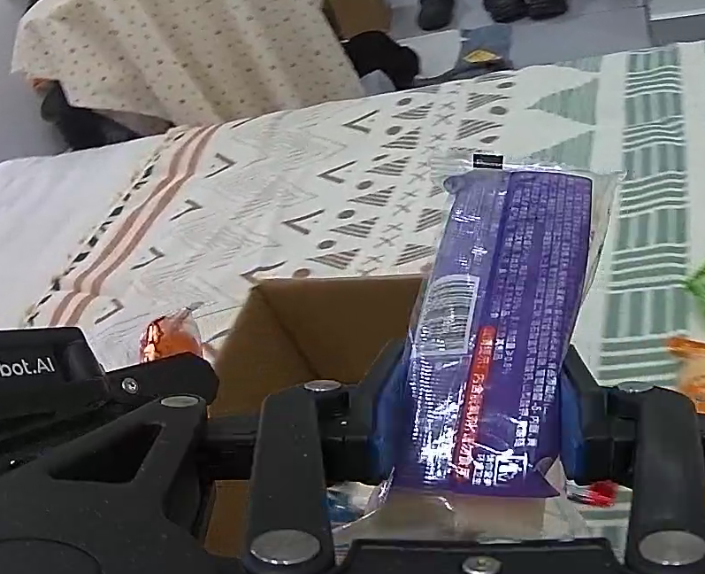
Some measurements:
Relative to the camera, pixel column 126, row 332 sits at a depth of 60.6 centimetres.
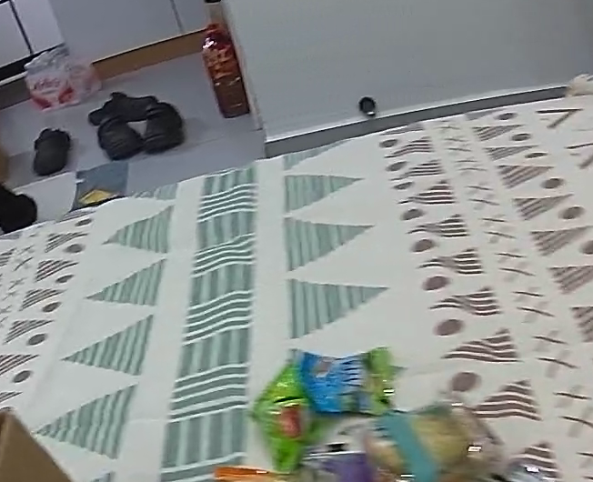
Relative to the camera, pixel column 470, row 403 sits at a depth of 36.6 centimetres.
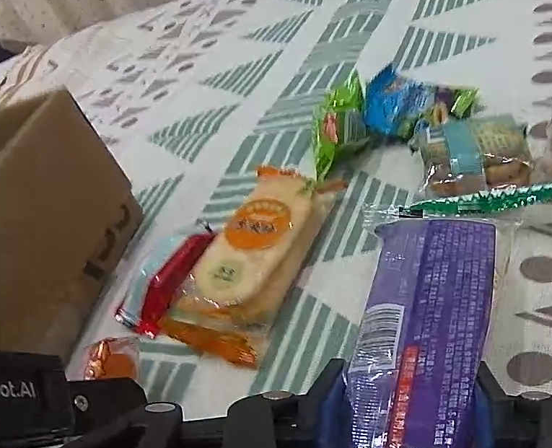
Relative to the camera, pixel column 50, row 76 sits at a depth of 69.5 centimetres.
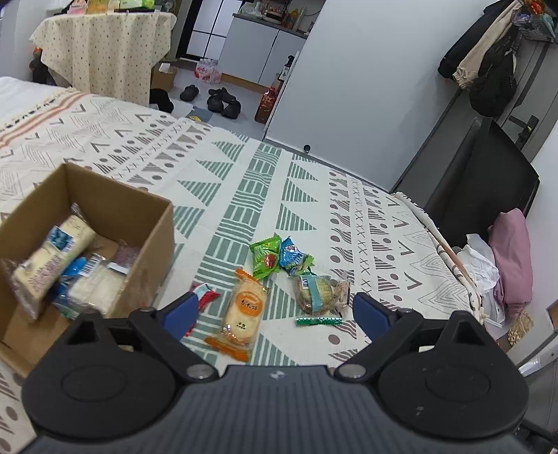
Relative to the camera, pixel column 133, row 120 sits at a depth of 50.0 centimetres.
